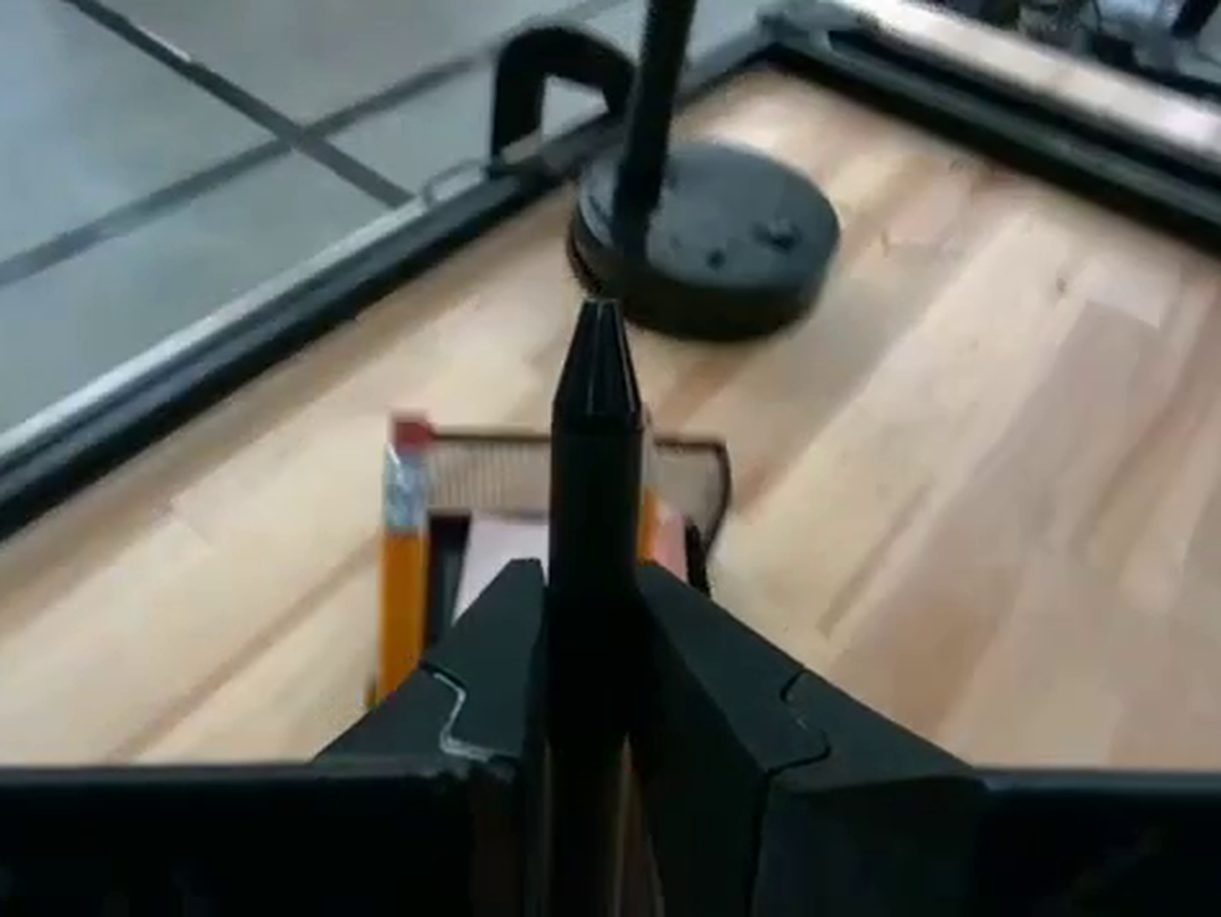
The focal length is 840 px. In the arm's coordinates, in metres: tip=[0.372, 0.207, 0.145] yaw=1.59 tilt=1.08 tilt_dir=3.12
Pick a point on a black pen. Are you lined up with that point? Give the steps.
Black pen: pixel (593, 493)
Going straight down, the gripper lands at: (602, 606)
Error right in the image ~ -0.004 m
Error up in the image ~ -0.001 m
Image right, in the arm's axes = (cos(yaw), sin(yaw)) = (cos(1.59), sin(1.59)) = (-0.019, 1.000)
Image up, in the arm's axes = (-sin(yaw), cos(yaw)) = (-1.000, -0.019)
Move = error right * image right + error up * image up = -0.004 * (-0.019, 1.000) + (-0.001) * (-1.000, -0.019) = (0.001, -0.004) m
New position = tip + move = (0.372, 0.207) + (0.001, -0.004) = (0.373, 0.203) m
Length of the move = sqrt(0.001**2 + (-0.004)**2) = 0.004 m
Lined up (within 0.02 m)? 0.004 < 0.02, so yes
